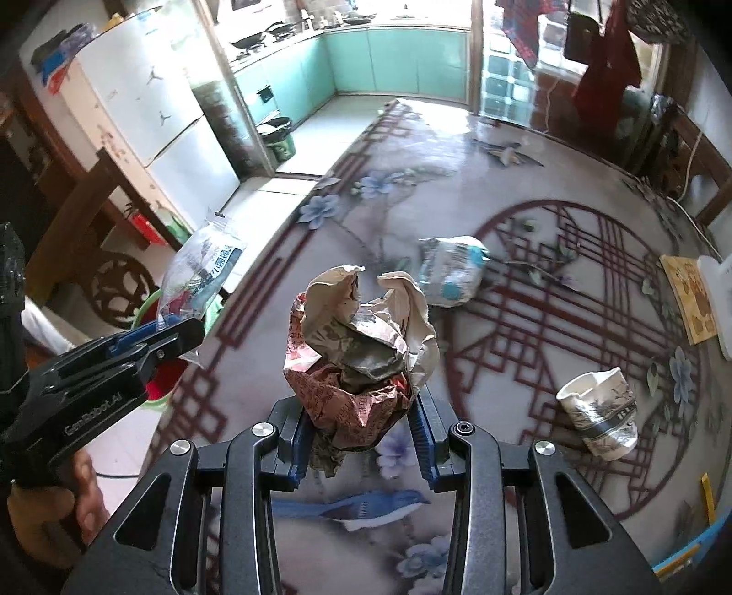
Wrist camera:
How far does the surface at column 463, row 359 lie from the point of view of this shot? Report lengths in cm.
Answer: 24.6 cm
Depth reading at the surface at column 291, row 105? Report lengths in cm.
Answer: 184.2 cm
The surface at column 263, row 136 closer than 97 cm to the lens? (Y/N)
Answer: N
The surface at column 233, row 433 — depth? Report lengths in cm.
Answer: 24.2 cm
Please report the distance between the lens and the surface at column 497, row 125. Report lengths in cm.
Answer: 42.9 cm
Estimate, in the real 3D scene, the distance from the surface at column 334, row 417 to the surface at column 463, row 359. Report lengths in cm.
Answer: 19.4 cm
What is the depth value of the surface at column 334, row 417? Report lengths in cm.
Answer: 8.3 cm
From this vantage point, how far off is the surface at column 244, row 448? Report lengths in cm.
Answer: 6.6 cm
